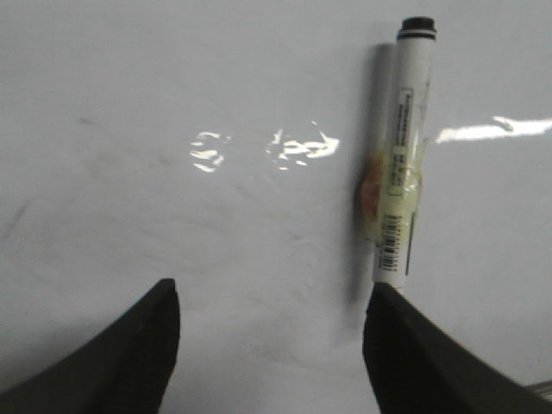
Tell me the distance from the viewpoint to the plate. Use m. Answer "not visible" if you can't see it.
not visible
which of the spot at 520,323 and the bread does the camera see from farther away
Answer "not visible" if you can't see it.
not visible
